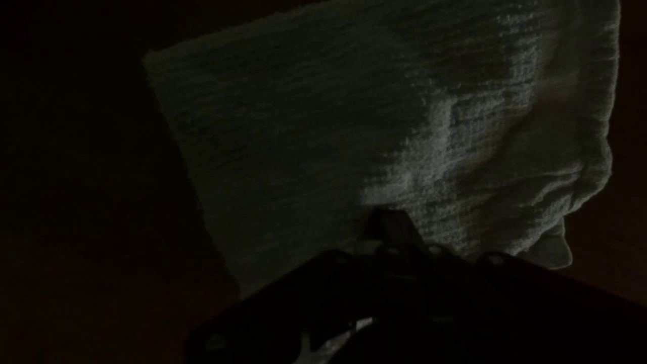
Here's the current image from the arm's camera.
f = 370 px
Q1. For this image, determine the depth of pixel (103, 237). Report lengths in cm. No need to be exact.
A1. 19

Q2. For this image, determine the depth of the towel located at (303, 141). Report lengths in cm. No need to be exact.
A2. 17

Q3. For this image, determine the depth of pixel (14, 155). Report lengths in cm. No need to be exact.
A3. 18

